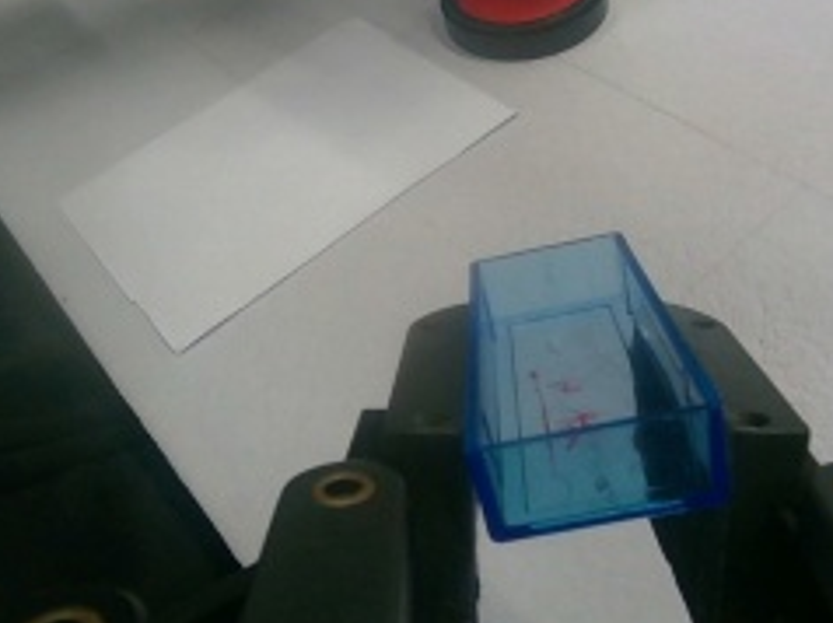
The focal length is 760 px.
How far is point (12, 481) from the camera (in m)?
0.223
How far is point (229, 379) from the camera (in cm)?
23.1
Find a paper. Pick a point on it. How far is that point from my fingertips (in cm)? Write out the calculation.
Where the fingertips would meet: at (552, 368), depth ≈ 11.2 cm
Paper: at (232, 197), depth ≈ 27.8 cm
Ahead = object depth − fingertip depth = 27.8 − 11.2 = 16.6 cm
Right of the fingertips ≈ -10.4 cm
Down from the fingertips ≈ -5.3 cm
Distance = √(ahead² + right² + down²) = √(16.6² + (-10.4)² + (-5.3)²) = 20.3 cm
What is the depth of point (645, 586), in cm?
17.9
